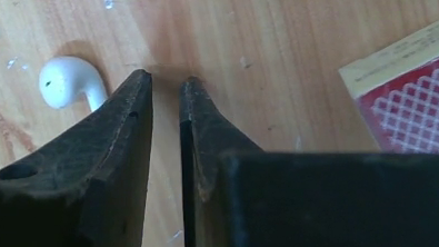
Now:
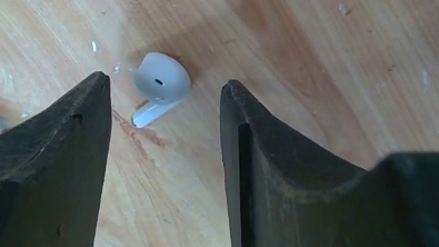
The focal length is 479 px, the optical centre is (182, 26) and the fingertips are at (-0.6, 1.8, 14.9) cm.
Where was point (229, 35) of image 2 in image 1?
[133, 58]
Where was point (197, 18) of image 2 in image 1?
[107, 34]
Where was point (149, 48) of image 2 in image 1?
[51, 51]
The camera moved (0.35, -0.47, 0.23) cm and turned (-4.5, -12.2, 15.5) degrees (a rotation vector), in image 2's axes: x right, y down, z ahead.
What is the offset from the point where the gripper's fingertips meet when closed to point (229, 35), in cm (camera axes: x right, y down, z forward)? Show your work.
Same point in image 1: (133, 58)
Lens distortion: small
Without the rotation = (133, 58) rotated by (4.5, 12.2, -15.5) degrees = (239, 19)
Shift in y = 19 - 35 = -16 px
Pixels from centre = 19 - 26 = -7 px
Depth = (focal length × move down - pixels from centre × move ahead) / shift = (479 × (-0.47) - (-7) × 0.23) / (-16) = (-225.13 - (-1.61)) / (-16) = -223.52 / (-16) = 14.0 cm
Right of the camera = (x - centre x) × depth / focal length = (229 - 182) × 14.0 / 479 = 1.4 cm
Down from the camera = (y - centre y) × depth / focal length = (35 - 26) × 14.0 / 479 = 0.3 cm
From the fingertips = (right, down, depth) - fingertips = (1.4, 0.3, 14.0) - (-0.6, 1.8, 14.9) = (2.0, -1.5, -0.9) cm
Between the fingers? maybe
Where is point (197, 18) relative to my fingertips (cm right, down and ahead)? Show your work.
Same point in image 1: (107, 34)
Lens distortion: small
Without the rotation = (107, 34) rotated by (4.5, 12.2, -15.5) degrees = (208, 3)
Shift in y = 3 - 18 = -15 px
Pixels from centre = 3 - 26 = -23 px
Depth = (focal length × move down - pixels from centre × move ahead) / shift = (479 × (-0.47) - (-23) × 0.23) / (-15) = (-225.13 - (-5.29)) / (-15) = -219.84 / (-15) = 14.7 cm
Right of the camera = (x - centre x) × depth / focal length = (197 - 182) × 14.7 / 479 = 0.5 cm
Down from the camera = (y - centre y) × depth / focal length = (18 - 26) × 14.7 / 479 = -0.2 cm
From the fingertips = (right, down, depth) - fingertips = (0.5, -0.2, 14.7) - (-0.6, 1.8, 14.9) = (1.1, -2.0, -0.2) cm
Between the fingers? maybe
